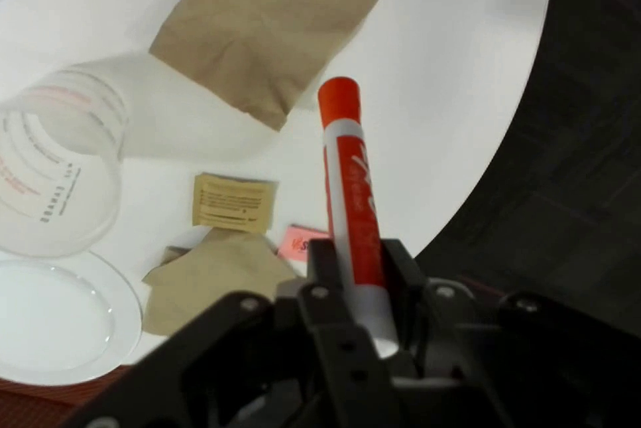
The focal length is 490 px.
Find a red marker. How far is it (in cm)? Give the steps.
Location: (350, 206)
Endpoints: (328, 222), (375, 215)
Span in the image = √((375 − 328)² + (222 − 215)²) = 48 px
True span ≈ 1.6 cm
Distance from the camera = focal length × true span ÷ span in the image = 490 × 1.6 ÷ 48 = 16.3 cm
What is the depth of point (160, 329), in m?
0.463
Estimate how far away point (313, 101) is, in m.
0.357
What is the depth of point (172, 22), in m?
0.309
